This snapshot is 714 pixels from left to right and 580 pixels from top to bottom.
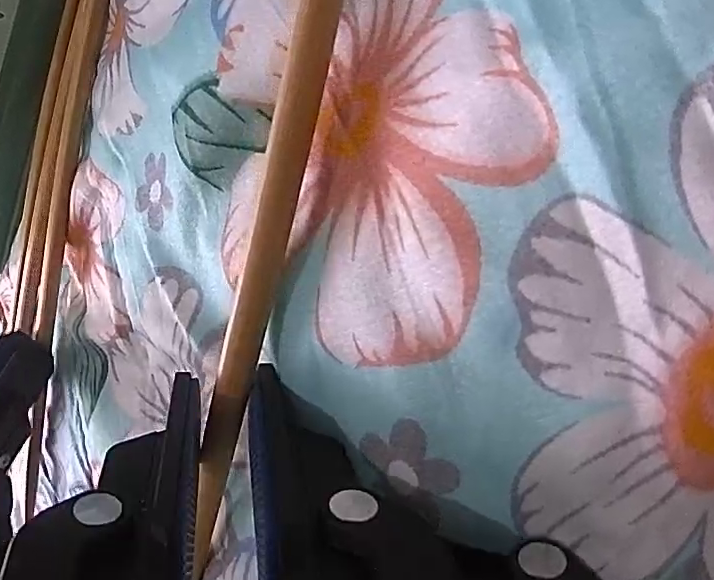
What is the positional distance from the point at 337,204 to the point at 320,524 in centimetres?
4.8

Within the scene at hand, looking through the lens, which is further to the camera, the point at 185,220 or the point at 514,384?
the point at 185,220

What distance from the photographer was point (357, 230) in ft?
0.31

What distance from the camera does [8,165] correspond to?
202 millimetres

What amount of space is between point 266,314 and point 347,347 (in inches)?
0.65

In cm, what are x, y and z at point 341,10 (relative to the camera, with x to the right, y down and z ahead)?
(-0.1, -4.2, 8.7)

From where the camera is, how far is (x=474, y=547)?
8.4 cm

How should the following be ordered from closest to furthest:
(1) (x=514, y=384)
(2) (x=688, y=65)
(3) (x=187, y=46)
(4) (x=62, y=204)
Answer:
1. (2) (x=688, y=65)
2. (1) (x=514, y=384)
3. (3) (x=187, y=46)
4. (4) (x=62, y=204)

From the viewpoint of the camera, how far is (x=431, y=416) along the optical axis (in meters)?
0.09

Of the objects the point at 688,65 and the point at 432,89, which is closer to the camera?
the point at 688,65

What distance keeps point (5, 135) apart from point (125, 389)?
0.363ft

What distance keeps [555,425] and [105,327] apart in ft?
0.43

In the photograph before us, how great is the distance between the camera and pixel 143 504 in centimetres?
8.2

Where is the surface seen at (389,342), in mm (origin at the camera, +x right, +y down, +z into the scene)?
(5, 8, 92)

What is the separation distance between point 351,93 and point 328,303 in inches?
1.32

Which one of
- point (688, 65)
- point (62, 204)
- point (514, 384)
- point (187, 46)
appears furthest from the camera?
point (62, 204)

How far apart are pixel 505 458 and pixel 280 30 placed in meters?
0.08

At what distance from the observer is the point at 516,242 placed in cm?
7.6

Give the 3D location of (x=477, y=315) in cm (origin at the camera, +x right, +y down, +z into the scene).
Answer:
(1.6, 0.3, 8.1)

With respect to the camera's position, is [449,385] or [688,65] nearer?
[688,65]

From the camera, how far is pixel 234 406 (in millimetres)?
111

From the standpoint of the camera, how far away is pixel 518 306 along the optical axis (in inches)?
3.02

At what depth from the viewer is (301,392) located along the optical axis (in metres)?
0.11
